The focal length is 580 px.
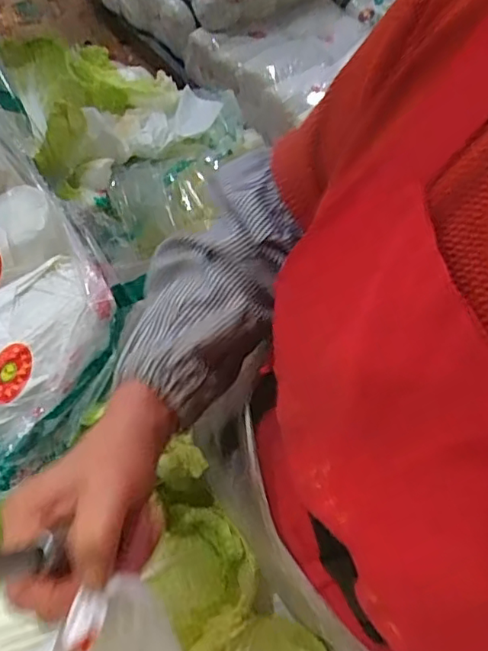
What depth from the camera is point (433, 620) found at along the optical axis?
0.253 meters

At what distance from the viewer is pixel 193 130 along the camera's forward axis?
2.630ft

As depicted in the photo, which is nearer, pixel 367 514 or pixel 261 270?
pixel 367 514

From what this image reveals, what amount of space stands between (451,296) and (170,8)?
159.6 cm

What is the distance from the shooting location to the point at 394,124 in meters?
0.263

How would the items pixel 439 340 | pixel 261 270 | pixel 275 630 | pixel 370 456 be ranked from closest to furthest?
pixel 439 340 < pixel 370 456 < pixel 261 270 < pixel 275 630

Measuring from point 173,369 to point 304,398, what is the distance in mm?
97

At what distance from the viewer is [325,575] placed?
1.202 feet

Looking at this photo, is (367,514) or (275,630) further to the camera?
(275,630)

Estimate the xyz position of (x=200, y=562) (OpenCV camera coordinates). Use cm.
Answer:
(-3.2, 17.3, 43.5)

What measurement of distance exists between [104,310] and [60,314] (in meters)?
0.034

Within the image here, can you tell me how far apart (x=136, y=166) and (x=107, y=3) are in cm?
134.1

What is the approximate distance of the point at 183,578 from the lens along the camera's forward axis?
42.5 centimetres

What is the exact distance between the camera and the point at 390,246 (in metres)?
0.247

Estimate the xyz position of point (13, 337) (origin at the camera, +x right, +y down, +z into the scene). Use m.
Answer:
(-0.181, 0.009, 0.454)

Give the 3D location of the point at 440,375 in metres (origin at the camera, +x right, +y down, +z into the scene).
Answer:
(0.075, 0.019, 0.225)

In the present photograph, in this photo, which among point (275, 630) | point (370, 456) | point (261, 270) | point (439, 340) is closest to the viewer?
point (439, 340)

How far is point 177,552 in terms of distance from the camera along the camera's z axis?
1.420ft

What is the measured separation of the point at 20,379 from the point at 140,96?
0.549m

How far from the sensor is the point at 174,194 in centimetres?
73.7

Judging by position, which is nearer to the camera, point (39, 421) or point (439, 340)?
point (439, 340)

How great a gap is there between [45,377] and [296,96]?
3.846 feet

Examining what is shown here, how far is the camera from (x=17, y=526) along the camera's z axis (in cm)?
29.8
